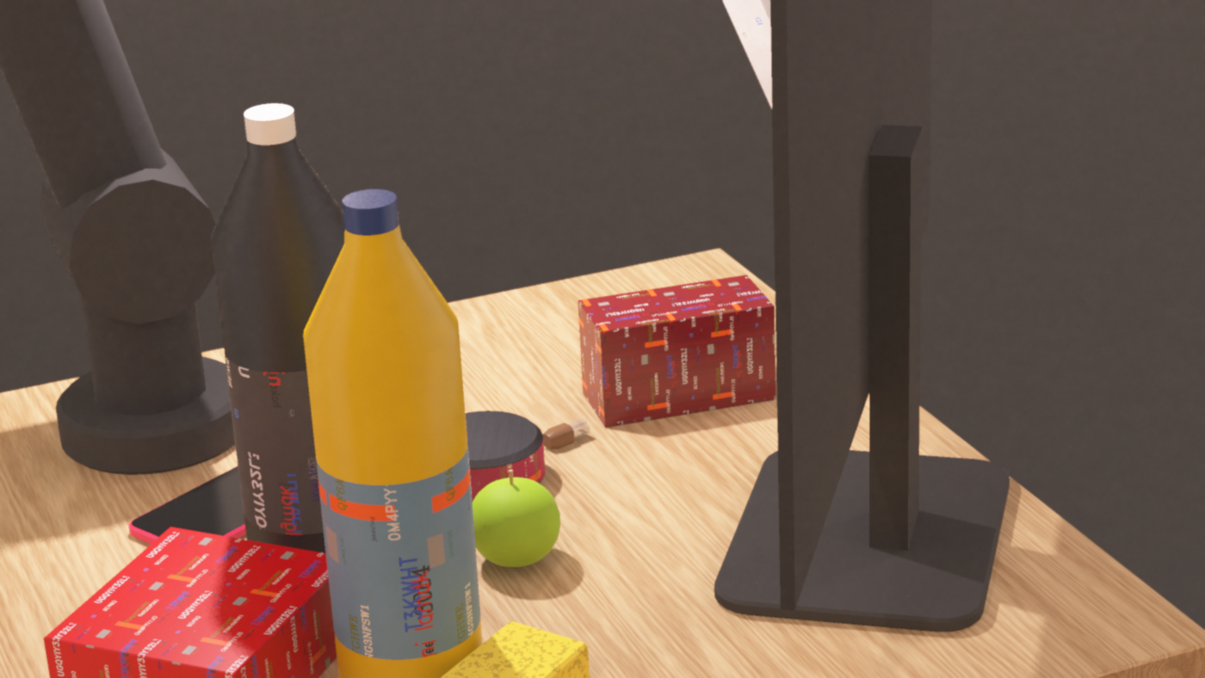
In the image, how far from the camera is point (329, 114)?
15.891 feet

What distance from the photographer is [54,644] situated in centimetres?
143.5

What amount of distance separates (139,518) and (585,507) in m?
0.305

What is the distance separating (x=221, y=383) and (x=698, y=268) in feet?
1.467

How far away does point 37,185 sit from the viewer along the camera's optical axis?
454.8cm

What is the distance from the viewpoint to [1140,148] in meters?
4.466

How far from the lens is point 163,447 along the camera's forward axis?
5.701 ft

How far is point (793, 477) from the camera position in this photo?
1.279m

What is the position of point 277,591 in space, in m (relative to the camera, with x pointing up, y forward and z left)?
(-0.152, 1.473, 0.196)

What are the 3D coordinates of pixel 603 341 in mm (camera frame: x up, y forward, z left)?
(-2, 1754, -1)

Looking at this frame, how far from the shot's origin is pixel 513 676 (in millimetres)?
1420

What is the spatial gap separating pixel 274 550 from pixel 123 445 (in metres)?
0.260

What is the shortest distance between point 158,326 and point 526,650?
1.439 feet

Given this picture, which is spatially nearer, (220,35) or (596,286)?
(596,286)

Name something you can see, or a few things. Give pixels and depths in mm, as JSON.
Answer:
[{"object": "monitor", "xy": [856, 345], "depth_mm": 1482}]

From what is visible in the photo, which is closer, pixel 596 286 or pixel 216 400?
pixel 216 400

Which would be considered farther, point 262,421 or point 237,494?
point 237,494

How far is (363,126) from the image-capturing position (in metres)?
4.773
